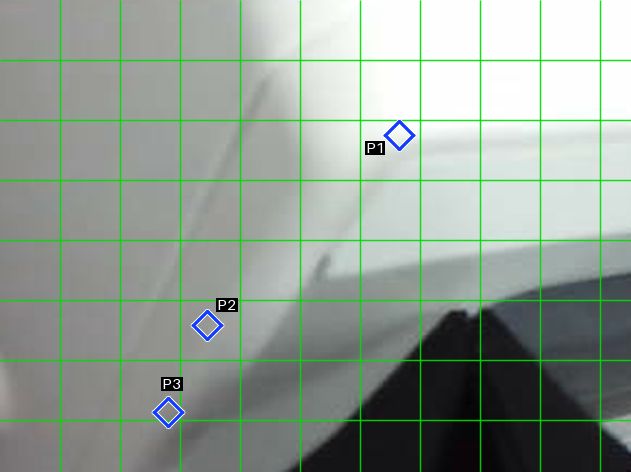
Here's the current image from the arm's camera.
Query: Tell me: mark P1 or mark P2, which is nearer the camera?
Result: mark P1
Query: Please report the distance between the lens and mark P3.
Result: 13.4 cm
